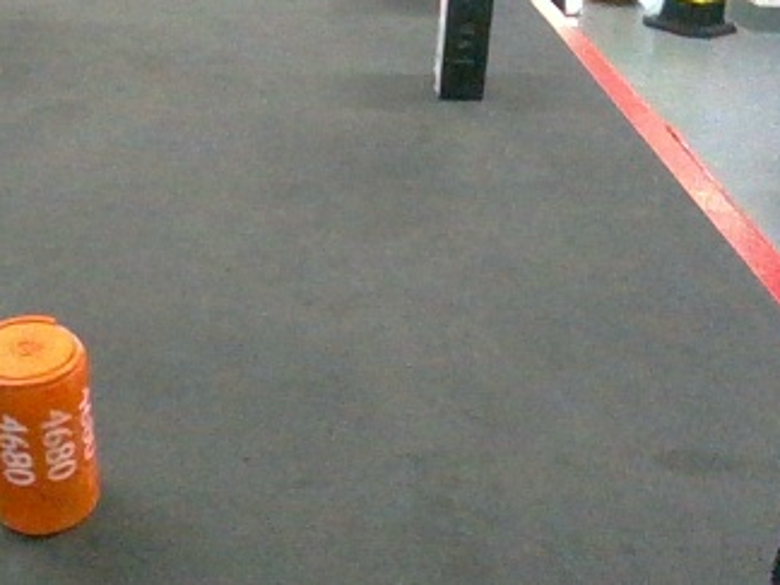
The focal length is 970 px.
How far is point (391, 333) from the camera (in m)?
0.542
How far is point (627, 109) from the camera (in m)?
0.874
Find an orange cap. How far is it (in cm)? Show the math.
Pixel: (32, 427)
Endpoints: (18, 316), (60, 534)
Span in pixels = √((60 - 18)² + (534 - 316)²) = 222 px
True span ≈ 9.2 cm
Distance = focal length × true span / span in pixels = 970 × 9.2 / 222 = 40.2 cm
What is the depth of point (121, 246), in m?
0.625
